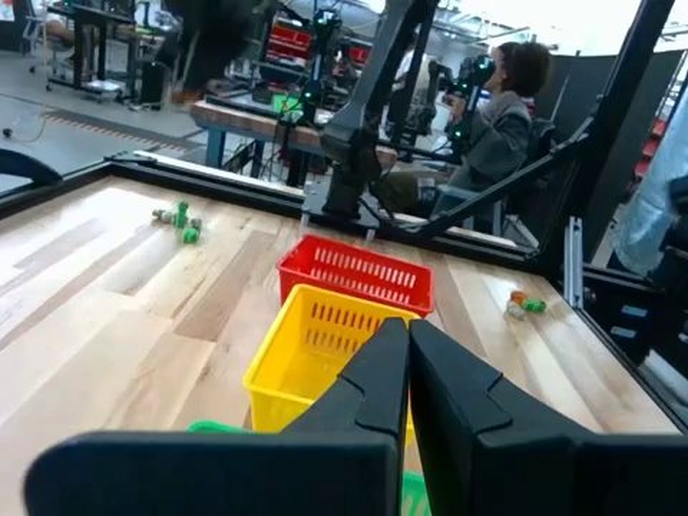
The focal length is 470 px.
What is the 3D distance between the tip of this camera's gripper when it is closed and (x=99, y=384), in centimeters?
30.0

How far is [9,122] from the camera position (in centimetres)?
393.9

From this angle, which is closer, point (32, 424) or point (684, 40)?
point (32, 424)

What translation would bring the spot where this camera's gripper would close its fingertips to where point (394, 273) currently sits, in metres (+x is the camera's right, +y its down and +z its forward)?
(0.042, -0.003, 0.419)

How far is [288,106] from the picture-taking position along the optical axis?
2.057 m

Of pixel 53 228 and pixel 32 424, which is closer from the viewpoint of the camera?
pixel 32 424

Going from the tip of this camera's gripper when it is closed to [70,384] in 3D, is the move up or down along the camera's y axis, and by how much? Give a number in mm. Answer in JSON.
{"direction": "down", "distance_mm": 67}

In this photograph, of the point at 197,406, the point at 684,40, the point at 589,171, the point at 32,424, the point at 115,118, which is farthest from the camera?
the point at 115,118

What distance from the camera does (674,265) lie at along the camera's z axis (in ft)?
2.552

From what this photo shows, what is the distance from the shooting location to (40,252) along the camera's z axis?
48.1cm

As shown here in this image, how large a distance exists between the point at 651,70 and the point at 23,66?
260.91 inches

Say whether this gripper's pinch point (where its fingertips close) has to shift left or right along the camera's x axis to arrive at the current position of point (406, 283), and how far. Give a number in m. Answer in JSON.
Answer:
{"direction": "right", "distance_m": 0.055}

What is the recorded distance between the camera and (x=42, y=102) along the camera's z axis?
186.48 inches

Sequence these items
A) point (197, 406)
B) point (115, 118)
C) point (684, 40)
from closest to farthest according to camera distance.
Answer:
point (197, 406), point (684, 40), point (115, 118)

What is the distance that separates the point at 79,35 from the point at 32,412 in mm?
6184

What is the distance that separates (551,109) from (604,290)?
368.0 centimetres

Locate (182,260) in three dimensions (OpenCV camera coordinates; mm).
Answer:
(-182, 3, 536)

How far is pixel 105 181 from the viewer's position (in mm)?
716

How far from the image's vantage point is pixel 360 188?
29.41 inches

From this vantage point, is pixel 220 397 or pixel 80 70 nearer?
pixel 220 397

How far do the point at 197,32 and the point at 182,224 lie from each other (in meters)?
0.255

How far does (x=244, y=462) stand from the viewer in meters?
0.035

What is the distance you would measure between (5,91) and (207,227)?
17.971ft

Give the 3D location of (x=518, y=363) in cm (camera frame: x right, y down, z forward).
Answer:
(18.9, 11.4, 49.0)

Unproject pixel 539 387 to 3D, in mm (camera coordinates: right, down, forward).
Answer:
(198, 131, 457)

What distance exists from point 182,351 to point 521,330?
0.396 meters

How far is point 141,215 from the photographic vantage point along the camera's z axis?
627 mm
